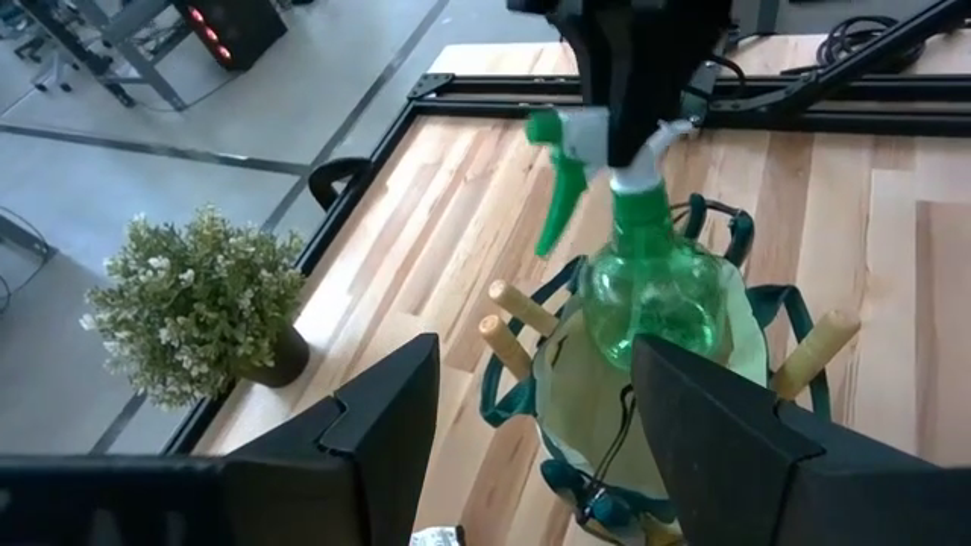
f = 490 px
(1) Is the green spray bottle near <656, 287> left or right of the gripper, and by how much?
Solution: 8.7 cm to the right
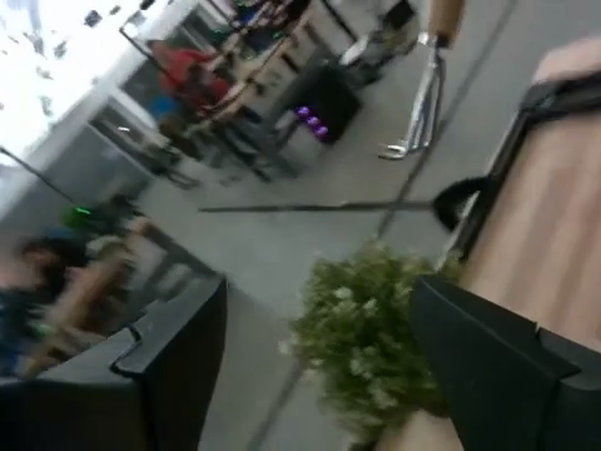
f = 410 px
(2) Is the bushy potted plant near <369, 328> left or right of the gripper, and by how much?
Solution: 5.6 cm to the right
